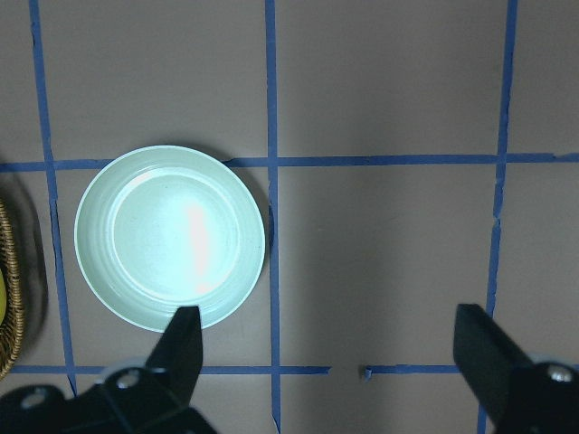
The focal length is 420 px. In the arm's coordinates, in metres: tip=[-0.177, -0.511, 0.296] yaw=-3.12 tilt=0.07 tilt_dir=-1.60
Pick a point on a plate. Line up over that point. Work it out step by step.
Plate: at (169, 237)
Going straight down, the gripper lands at: (313, 214)
Offset right in the image ≈ -0.154 m
Offset up in the image ≈ -0.022 m
Image right, in the arm's axes = (cos(yaw), sin(yaw)) = (cos(-3.12), sin(-3.12)) = (-1.000, -0.022)
Image up, in the arm's axes = (-sin(yaw), cos(yaw)) = (0.022, -1.000)
Move = offset right × image right + offset up × image up = -0.154 × (-1.000, -0.022) + (-0.022) × (0.022, -1.000) = (0.154, 0.025) m
Goal = tip + move = (-0.177, -0.511) + (0.154, 0.025) = (-0.023, -0.486) m
Distance to move = √(0.154² + 0.025²) = 0.156 m
Lined up before the move (within 0.02 m)? 0.156 ≥ 0.02, so no
